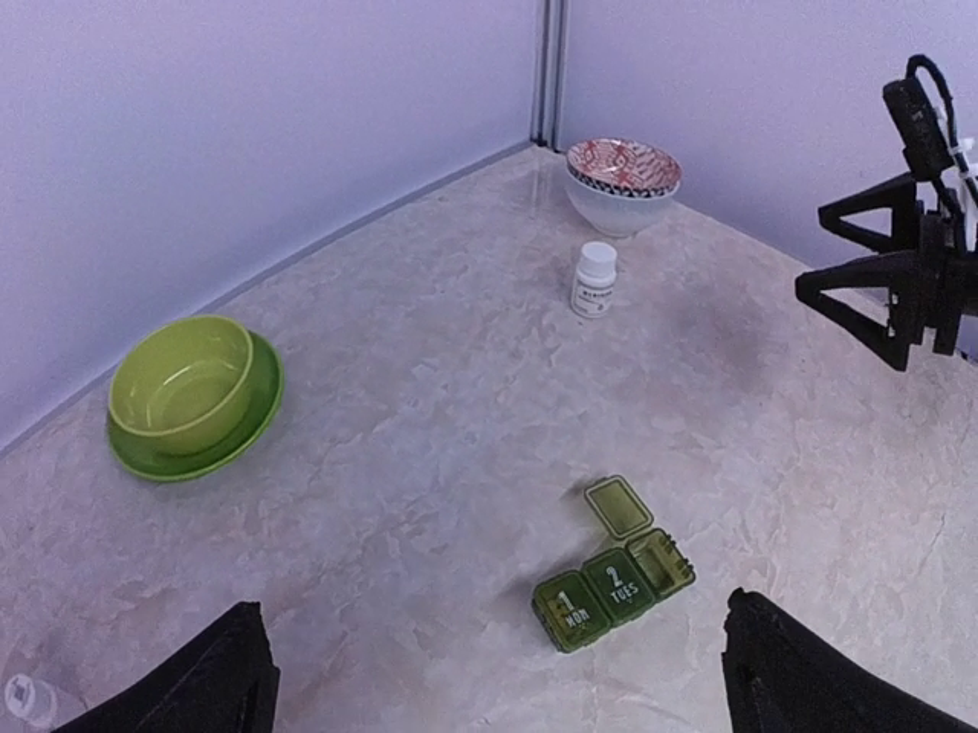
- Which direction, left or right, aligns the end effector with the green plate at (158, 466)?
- Should be left.
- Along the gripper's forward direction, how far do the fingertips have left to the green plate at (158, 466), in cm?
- Around 19.6 cm forward.
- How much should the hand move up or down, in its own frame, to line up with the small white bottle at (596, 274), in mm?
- Move the gripper 31 mm down.
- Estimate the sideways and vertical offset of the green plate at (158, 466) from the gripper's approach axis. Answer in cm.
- Go 23.0 cm to the left and 11.5 cm down.
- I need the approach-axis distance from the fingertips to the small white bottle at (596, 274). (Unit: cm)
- 34.4 cm or so.
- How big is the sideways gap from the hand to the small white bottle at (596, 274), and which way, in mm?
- 84 mm to the right, roughly.
